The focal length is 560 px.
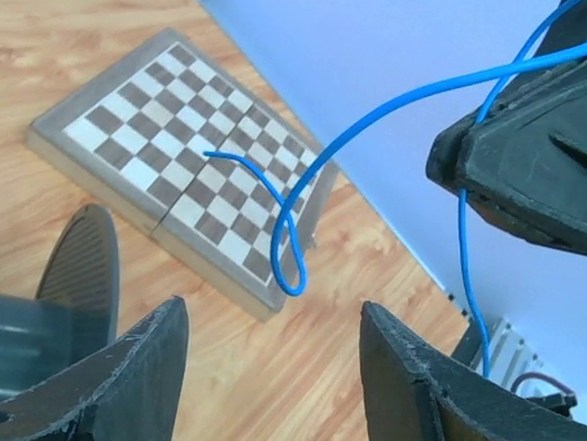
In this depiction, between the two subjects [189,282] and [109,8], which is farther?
[109,8]

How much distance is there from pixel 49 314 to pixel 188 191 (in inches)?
11.35

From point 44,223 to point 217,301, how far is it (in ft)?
0.56

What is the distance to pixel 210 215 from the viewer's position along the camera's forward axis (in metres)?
0.56

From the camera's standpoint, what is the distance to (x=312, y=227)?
0.66 meters

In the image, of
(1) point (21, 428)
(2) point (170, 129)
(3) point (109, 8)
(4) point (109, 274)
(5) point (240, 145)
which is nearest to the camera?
(1) point (21, 428)

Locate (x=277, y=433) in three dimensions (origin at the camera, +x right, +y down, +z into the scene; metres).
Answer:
(-0.014, 0.190, 0.491)

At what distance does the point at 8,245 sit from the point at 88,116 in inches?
6.36

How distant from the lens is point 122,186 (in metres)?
0.52

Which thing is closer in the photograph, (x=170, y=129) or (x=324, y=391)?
(x=324, y=391)

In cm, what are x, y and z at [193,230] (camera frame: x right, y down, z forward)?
(-9.6, 1.0, 53.7)

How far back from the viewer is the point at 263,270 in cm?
56.4

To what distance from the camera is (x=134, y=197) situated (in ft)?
1.70

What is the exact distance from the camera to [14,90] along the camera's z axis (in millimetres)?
539

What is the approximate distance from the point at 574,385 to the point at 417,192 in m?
0.36

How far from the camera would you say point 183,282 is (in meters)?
0.53

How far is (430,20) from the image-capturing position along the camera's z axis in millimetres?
767

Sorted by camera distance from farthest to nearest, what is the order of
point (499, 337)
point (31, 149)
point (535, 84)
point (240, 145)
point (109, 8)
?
1. point (499, 337)
2. point (109, 8)
3. point (240, 145)
4. point (31, 149)
5. point (535, 84)

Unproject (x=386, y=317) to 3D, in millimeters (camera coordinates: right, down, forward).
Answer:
(21, 22, 129)

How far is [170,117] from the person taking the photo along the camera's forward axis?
2.019ft

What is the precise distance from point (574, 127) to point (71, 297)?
0.25 metres

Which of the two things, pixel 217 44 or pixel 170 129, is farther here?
pixel 217 44
